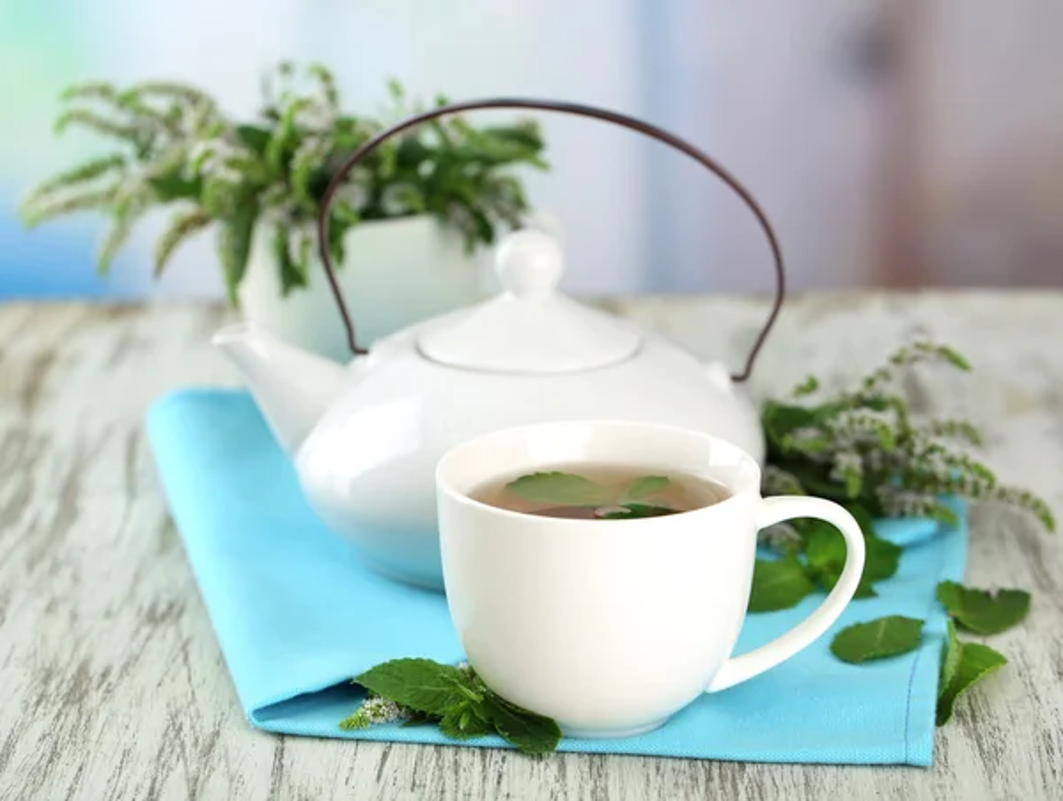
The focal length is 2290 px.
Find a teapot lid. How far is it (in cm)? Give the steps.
Position in the image: (530, 319)
Edges: (420, 337), (629, 326)
Size in the image = sqrt((629 - 420)^2 + (337 - 326)^2) = 209 px
True size: about 7.1 cm
Depth = focal length * true size / size in the image = 2290 * 7.1 / 209 = 77.8 cm
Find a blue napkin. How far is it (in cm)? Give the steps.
Position in the image: (374, 622)
Edges: (190, 552), (927, 707)
Size in the image = sqrt((927 - 190)^2 + (707 - 552)^2) = 753 px
True size: about 24.4 cm
Depth = focal length * true size / size in the image = 2290 * 24.4 / 753 = 74.2 cm
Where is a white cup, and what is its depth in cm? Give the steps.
Position in the image: (617, 578)
Edges: (443, 567), (854, 589)
Size in the image = sqrt((854 - 443)^2 + (589 - 567)^2) = 412 px
True size: about 11.6 cm
Depth = focal length * true size / size in the image = 2290 * 11.6 / 412 = 64.5 cm
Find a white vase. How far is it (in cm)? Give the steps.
Position in the image: (367, 284)
Edges: (241, 311), (482, 259)
Size in the image = sqrt((482 - 241)^2 + (311 - 259)^2) = 247 px
True size: about 10.3 cm
Depth = focal length * true size / size in the image = 2290 * 10.3 / 247 = 95.5 cm
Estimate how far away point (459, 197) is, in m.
0.974
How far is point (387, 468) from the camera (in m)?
0.755
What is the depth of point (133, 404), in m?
1.030
